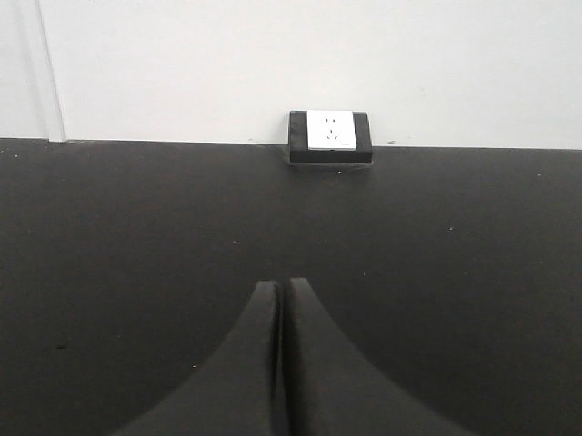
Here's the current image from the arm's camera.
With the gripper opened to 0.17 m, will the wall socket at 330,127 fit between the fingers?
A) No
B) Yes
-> B
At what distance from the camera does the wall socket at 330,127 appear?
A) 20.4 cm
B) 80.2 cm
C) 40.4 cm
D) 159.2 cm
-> B
